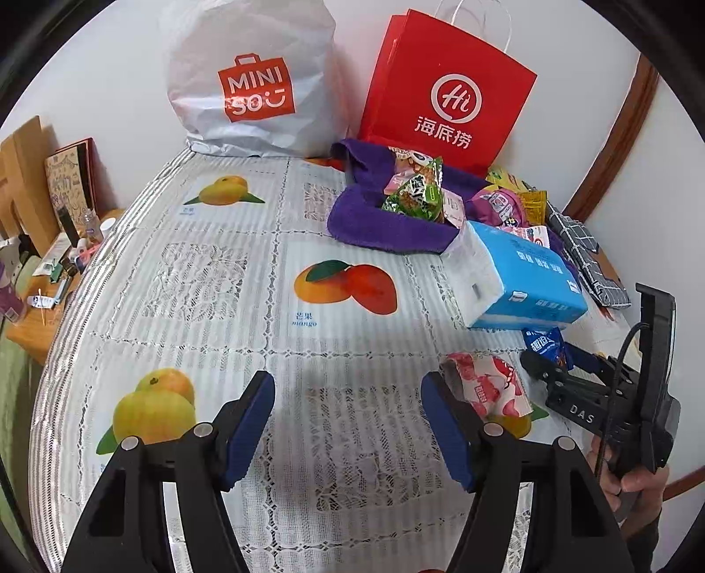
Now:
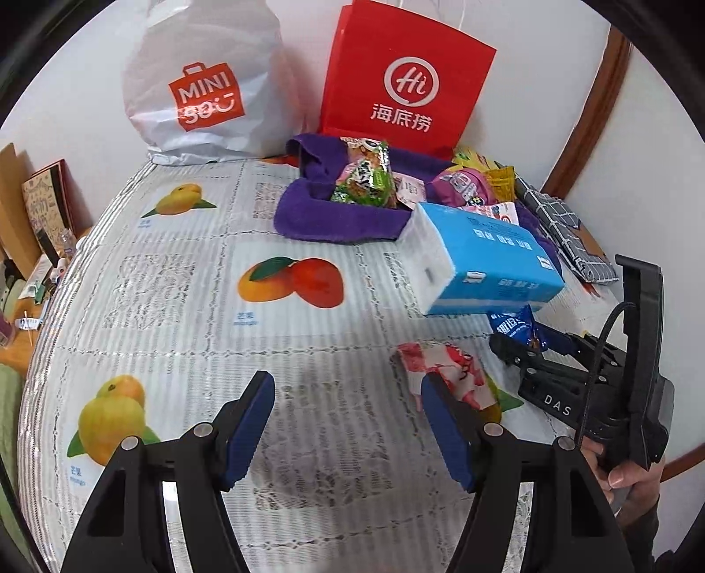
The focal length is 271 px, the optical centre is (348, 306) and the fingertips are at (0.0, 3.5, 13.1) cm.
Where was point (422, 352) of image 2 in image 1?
[473, 362]
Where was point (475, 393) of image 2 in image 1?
[515, 402]
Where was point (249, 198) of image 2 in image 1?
[298, 197]
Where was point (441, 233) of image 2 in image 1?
[491, 253]
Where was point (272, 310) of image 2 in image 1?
[330, 313]
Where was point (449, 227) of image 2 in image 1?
[496, 247]
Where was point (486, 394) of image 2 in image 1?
[524, 403]
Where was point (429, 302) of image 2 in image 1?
[475, 316]
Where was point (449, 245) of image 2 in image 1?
[498, 265]
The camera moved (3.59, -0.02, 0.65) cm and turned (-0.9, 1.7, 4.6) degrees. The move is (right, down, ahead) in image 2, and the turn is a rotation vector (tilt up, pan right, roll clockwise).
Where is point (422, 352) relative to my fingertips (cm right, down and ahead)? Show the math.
Match in image 1: (473, 362)
Lens distortion: too large to triangulate
Depth by eye ≈ 16.1 cm
Right of the camera ≈ 4.6 cm
Down from the camera ≈ 2.8 cm
Offset = (right, down, depth) - fingertips = (4.6, 2.8, 16.1) - (0.0, 3.5, 13.1) = (4.6, -0.7, 3.0) cm
Is that point where the fingertips would close? no
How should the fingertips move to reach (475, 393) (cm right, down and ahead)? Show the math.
Match in image 1: (515, 402)
Lens distortion: too large to triangulate
Depth by eye ≈ 14.8 cm
Right of the camera ≈ 7.9 cm
Down from the camera ≈ 5.4 cm
Offset = (right, down, depth) - fingertips = (7.9, 5.4, 14.8) - (0.0, 3.5, 13.1) = (7.9, 1.9, 1.7) cm
Is that point where the fingertips would close? no
